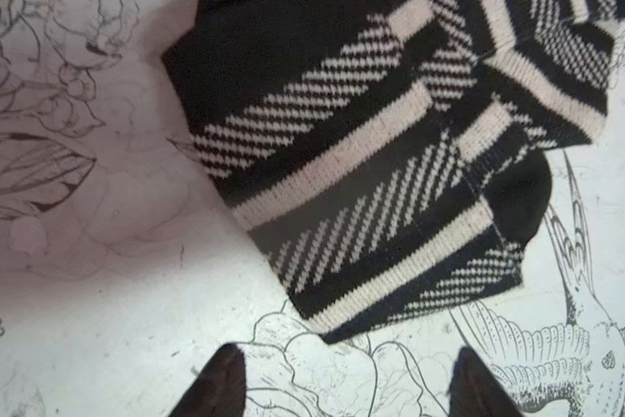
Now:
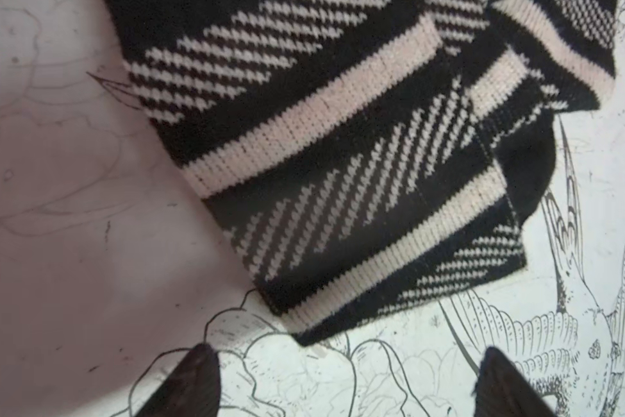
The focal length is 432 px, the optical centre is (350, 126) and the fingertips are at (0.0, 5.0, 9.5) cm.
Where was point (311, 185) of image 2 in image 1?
[327, 220]
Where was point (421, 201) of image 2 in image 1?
[417, 231]
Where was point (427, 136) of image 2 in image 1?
[420, 179]
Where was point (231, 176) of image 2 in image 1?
[267, 215]
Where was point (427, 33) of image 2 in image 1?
[419, 96]
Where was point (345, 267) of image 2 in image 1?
[356, 283]
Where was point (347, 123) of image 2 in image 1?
[354, 172]
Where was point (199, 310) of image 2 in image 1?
[249, 312]
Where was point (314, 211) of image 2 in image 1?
[330, 240]
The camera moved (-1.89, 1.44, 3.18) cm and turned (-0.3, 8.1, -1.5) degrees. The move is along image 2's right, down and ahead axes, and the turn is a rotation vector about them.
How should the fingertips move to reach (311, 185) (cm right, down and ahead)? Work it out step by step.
In image 1: (327, 220)
Lens distortion: small
With the camera's turn undone = (327, 220) rotated by (0.3, -8.1, 1.5) degrees = (262, 218)
Disparity in x = 262 − 311 = -49 px
Pixels from centre = 262 − 350 = -88 px
Depth = (focal length × move right − pixels from centre × move ahead) ÷ disparity = (432 × (-1.89) − (-88) × 3.18) ÷ (-49) = (-816.48 − (-279.84)) ÷ (-49) = -536.64 ÷ (-49) = 11.0 cm
Right of the camera = (x − centre x) × depth ÷ focal length = (311 − 350) × 11.0 ÷ 432 = -1.0 cm
Down from the camera = (y − centre y) × depth ÷ focal length = (185 − 126) × 11.0 ÷ 432 = 1.5 cm
Offset = (right, down, depth) − fingertips = (-1.0, 1.5, 11.0) − (0.0, 5.0, 9.5) = (-1.0, -3.5, 1.5) cm
Would closing now pinch that exact spot? no
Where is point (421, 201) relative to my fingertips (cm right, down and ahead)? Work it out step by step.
In image 1: (417, 231)
Lens distortion: small
With the camera's turn undone = (417, 231) rotated by (0.3, -8.1, 1.5) degrees = (353, 228)
Disparity in x = 353 − 421 = -68 px
Pixels from centre = 353 − 350 = 3 px
Depth = (focal length × move right − pixels from centre × move ahead) ÷ disparity = (432 × (-1.89) − 3 × 3.18) ÷ (-68) = (-816.48 − 9.54) ÷ (-68) = -826.02 ÷ (-68) = 12.1 cm
Right of the camera = (x − centre x) × depth ÷ focal length = (421 − 350) × 12.1 ÷ 432 = 2.0 cm
Down from the camera = (y − centre y) × depth ÷ focal length = (201 − 126) × 12.1 ÷ 432 = 2.1 cm
Offset = (right, down, depth) − fingertips = (2.0, 2.1, 12.1) − (0.0, 5.0, 9.5) = (2.0, -2.9, 2.6) cm
Would closing now pinch that exact spot? no
